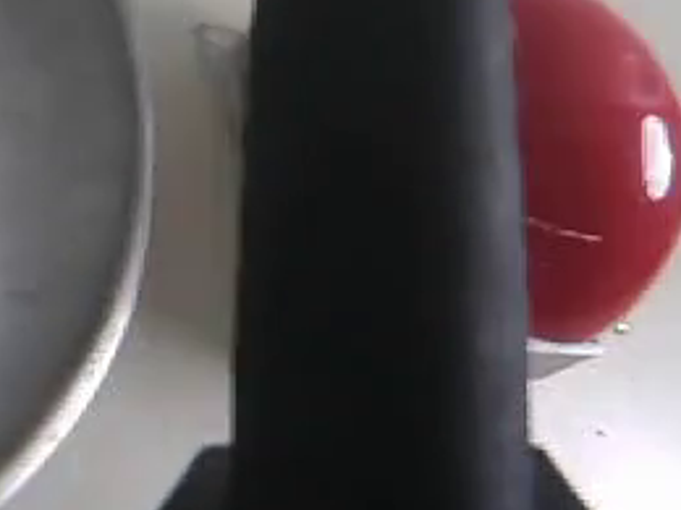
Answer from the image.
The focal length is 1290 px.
From where the camera sits, does pixel (24, 469) lie nearer than pixel (383, 82)? Return JSON. -> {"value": false}
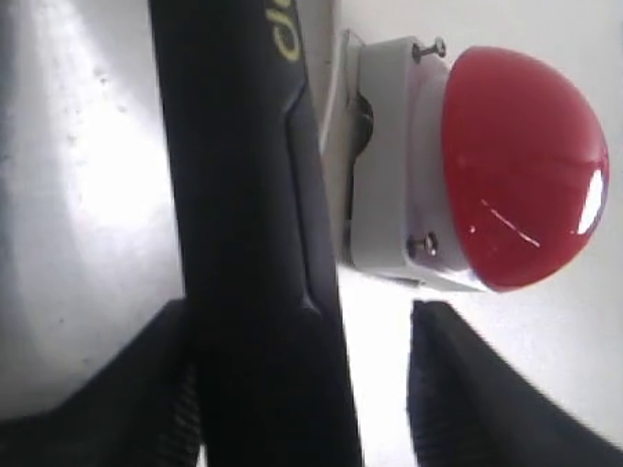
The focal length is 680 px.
From where the camera sits, does pixel (236, 415) lie nearer than pixel (162, 158)? Return JSON. -> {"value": true}
